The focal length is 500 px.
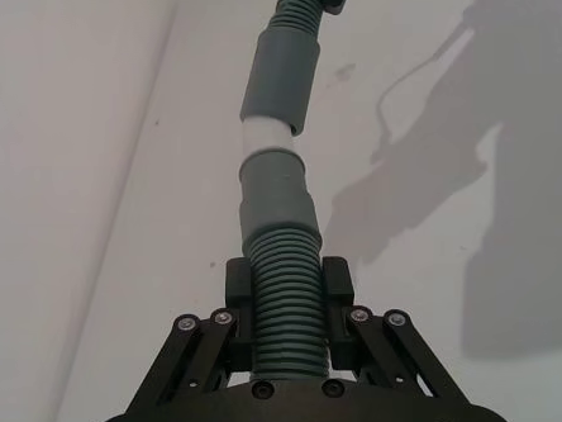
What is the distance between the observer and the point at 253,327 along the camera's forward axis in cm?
14.6

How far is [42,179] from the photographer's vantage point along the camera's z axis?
56.7cm

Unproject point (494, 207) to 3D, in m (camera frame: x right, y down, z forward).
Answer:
(0.114, -0.002, 0.269)

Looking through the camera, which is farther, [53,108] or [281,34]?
[53,108]

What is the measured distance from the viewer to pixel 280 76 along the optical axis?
188 mm

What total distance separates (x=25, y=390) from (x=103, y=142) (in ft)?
1.03

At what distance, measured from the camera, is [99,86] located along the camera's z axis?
65.6 cm

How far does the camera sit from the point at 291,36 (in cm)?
19.0

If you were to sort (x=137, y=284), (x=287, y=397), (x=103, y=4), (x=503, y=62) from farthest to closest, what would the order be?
(x=103, y=4) > (x=137, y=284) > (x=503, y=62) > (x=287, y=397)

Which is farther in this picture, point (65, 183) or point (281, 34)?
point (65, 183)

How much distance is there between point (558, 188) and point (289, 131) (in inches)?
6.07

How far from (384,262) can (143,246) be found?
0.900 ft

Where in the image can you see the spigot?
[267,134]

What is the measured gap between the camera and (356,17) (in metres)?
0.47

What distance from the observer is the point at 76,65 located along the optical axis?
0.64 m

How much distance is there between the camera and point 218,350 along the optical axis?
133mm

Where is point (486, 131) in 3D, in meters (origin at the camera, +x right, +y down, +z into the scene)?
(0.123, -0.047, 0.299)
